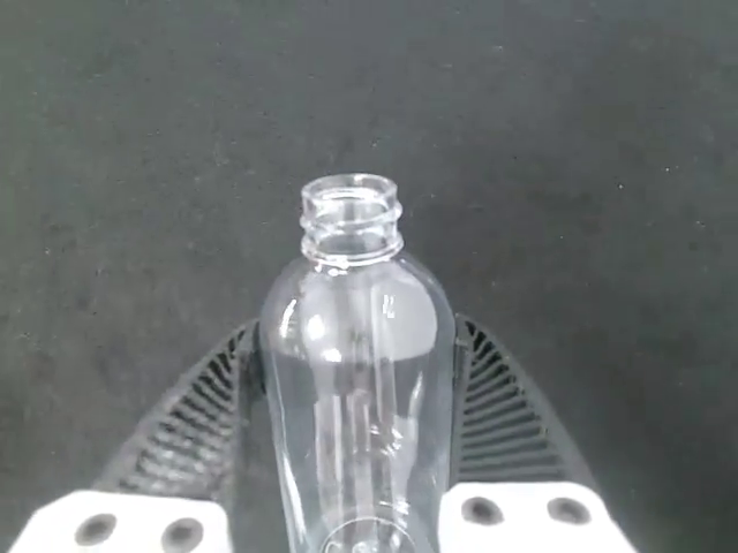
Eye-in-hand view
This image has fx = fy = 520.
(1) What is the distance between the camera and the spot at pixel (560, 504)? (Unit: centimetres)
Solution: Close to 7.9 cm.
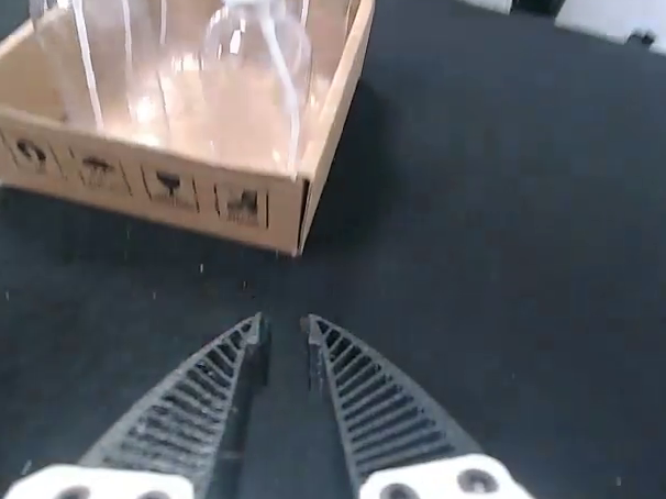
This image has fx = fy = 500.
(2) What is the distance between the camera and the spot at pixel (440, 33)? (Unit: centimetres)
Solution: Close to 33.2 cm.
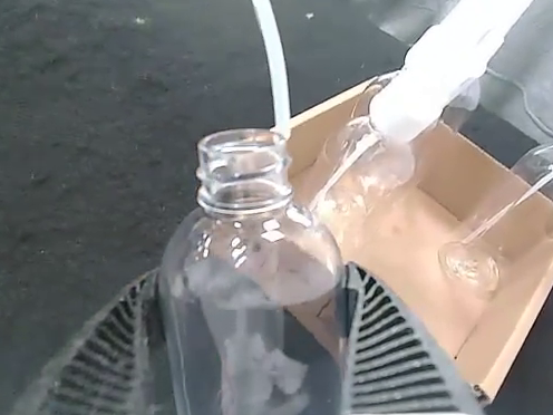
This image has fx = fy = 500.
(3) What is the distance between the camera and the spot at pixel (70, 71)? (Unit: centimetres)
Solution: Close to 31.1 cm.
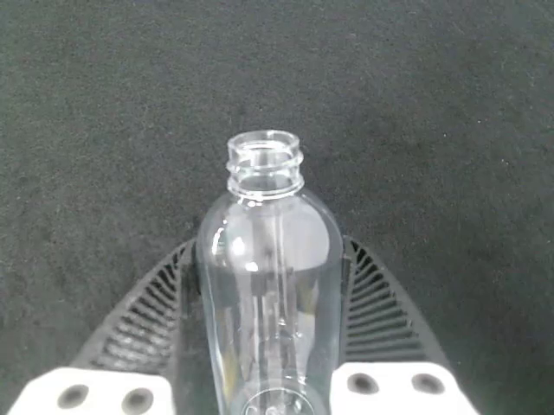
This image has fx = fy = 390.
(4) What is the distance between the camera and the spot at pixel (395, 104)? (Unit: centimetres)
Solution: Close to 22.1 cm.
